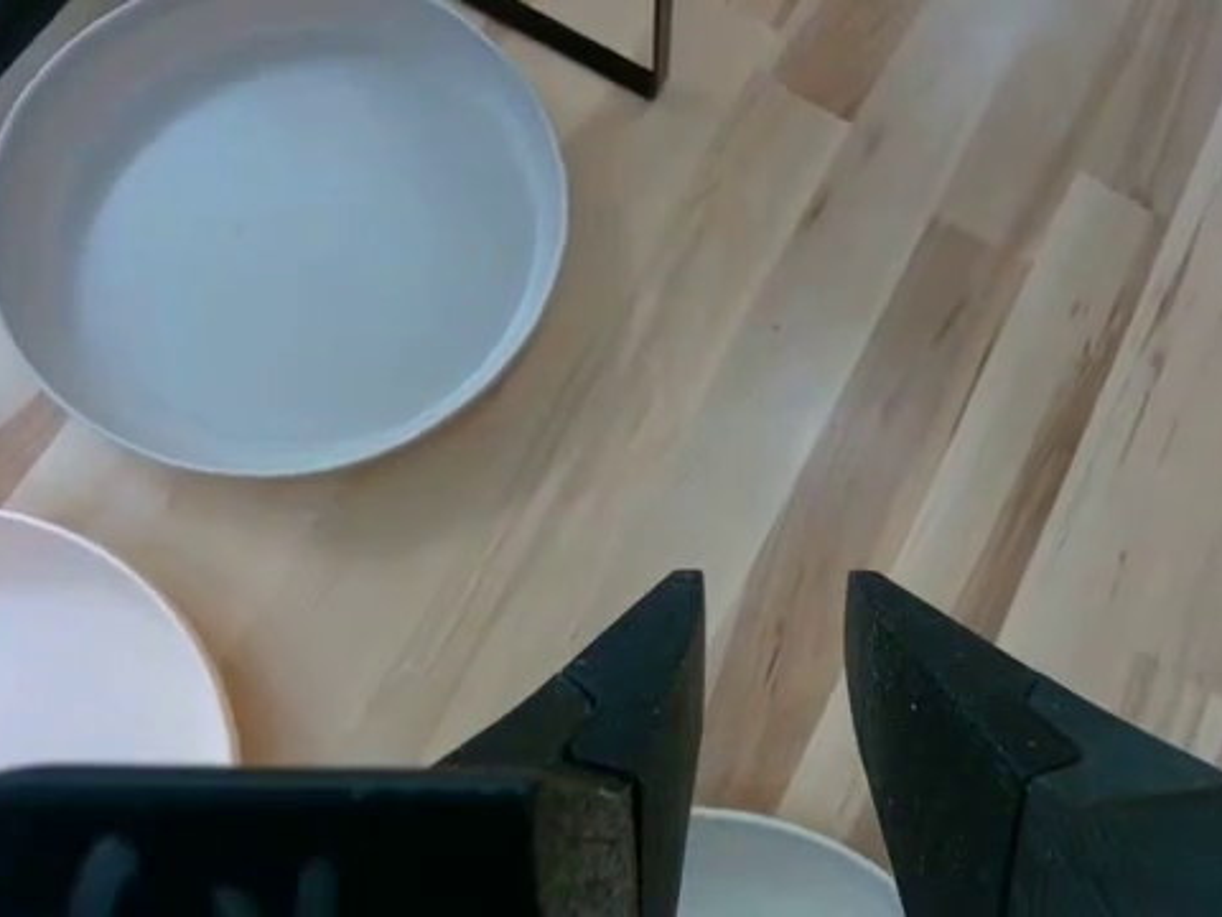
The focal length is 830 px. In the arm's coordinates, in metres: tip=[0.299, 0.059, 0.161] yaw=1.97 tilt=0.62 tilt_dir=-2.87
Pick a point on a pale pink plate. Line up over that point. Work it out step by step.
Pale pink plate: at (6, 676)
Going straight down, the gripper lands at: (694, 658)
Gap right in the image: about -0.213 m
Gap up in the image: about -0.007 m
Image right, in the arm's axes = (cos(yaw), sin(yaw)) = (cos(1.97), sin(1.97)) = (-0.389, 0.921)
Image up, in the arm's axes = (-sin(yaw), cos(yaw)) = (-0.921, -0.389)
Move = gap right * image right + gap up * image up = -0.213 * (-0.389, 0.921) + (-0.007) * (-0.921, -0.389) = (0.089, -0.193) m
Goal = tip + move = (0.299, 0.059) + (0.089, -0.193) = (0.388, -0.134) m
Distance to move = sqrt(0.089^2 + (-0.193)^2) = 0.213 m
Lined up already (within 0.02 m)? 0.213 >= 0.02, so no
